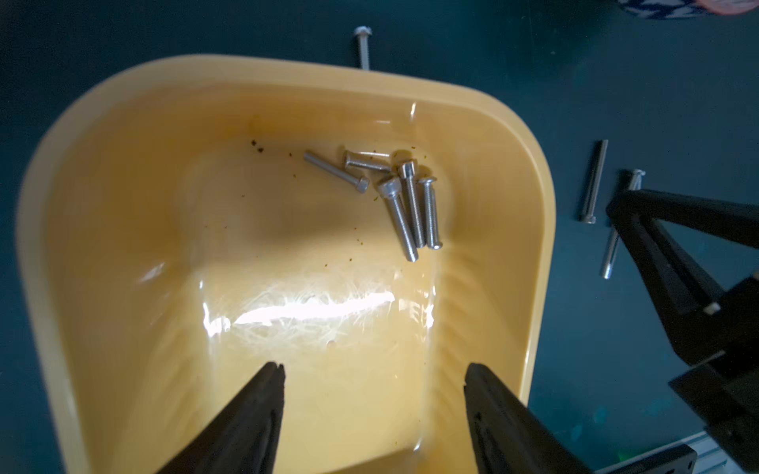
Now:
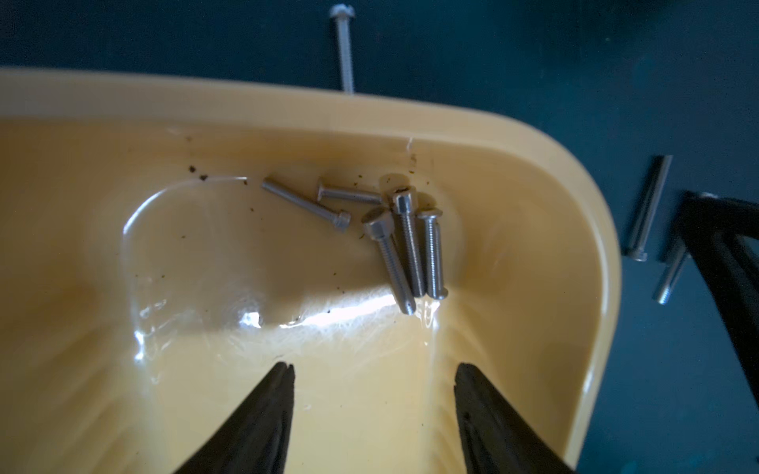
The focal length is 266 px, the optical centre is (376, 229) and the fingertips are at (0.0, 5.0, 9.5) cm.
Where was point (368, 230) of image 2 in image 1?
[382, 190]
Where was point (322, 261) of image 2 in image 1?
[346, 217]
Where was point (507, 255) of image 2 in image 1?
[485, 203]
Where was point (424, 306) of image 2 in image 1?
[425, 258]
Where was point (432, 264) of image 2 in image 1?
[430, 219]
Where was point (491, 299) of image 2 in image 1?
[476, 242]
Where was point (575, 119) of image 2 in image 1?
[533, 111]
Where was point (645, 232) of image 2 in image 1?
[593, 200]
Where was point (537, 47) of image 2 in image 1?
[501, 57]
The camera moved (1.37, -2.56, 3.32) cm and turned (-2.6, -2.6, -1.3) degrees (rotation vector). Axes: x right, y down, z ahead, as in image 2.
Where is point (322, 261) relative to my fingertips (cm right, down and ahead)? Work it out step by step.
Same point in image 1: (346, 217)
Lens distortion: small
Corrected for the turn = (346, 217) rotated by (2.6, 2.6, 1.3) degrees = (359, 204)
Shift in y = 204 - 261 = -57 px
Pixels from centre = 204 - 229 = -25 px
Depth = (focal length * move down - pixels from centre * move ahead) / shift = (266 * (-2.56) - (-25) * 3.32) / (-57) = (-680.96 - (-83)) / (-57) = -597.96 / (-57) = 10.5 cm
Right of the camera = (x - centre x) * depth / focal length = (322 - 376) * 10.5 / 266 = -2.1 cm
Down from the camera = (y - centre y) * depth / focal length = (261 - 229) * 10.5 / 266 = 1.3 cm
From the fingertips = (right, down, depth) - fingertips = (-2.1, 1.3, 10.5) - (0.0, 5.0, 9.5) = (-2.1, -3.7, 1.0) cm
Between the fingers? no
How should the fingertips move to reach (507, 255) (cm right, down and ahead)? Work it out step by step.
Same point in image 1: (485, 203)
Lens distortion: small
Corrected for the turn = (485, 203) rotated by (2.6, 2.6, 1.3) degrees = (501, 193)
Shift in y = 193 - 255 = -62 px
Pixels from centre = 193 - 229 = -36 px
Depth = (focal length * move down - pixels from centre * move ahead) / shift = (266 * (-2.56) - (-36) * 3.32) / (-62) = (-680.96 - (-119.52)) / (-62) = -561.44 / (-62) = 9.1 cm
Right of the camera = (x - centre x) * depth / focal length = (507 - 376) * 9.1 / 266 = 4.5 cm
Down from the camera = (y - centre y) * depth / focal length = (255 - 229) * 9.1 / 266 = 0.9 cm
From the fingertips = (right, down, depth) - fingertips = (4.5, 0.9, 9.1) - (0.0, 5.0, 9.5) = (4.5, -4.1, -0.4) cm
Between the fingers? no
